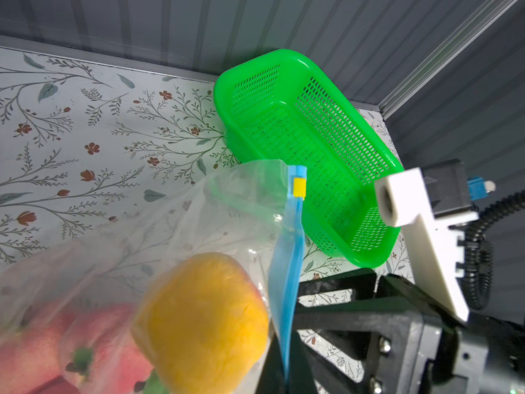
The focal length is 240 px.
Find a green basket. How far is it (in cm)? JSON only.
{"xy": [290, 118], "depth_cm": 52.1}
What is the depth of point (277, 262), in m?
0.105
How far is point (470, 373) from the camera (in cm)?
10.7
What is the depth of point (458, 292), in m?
0.126
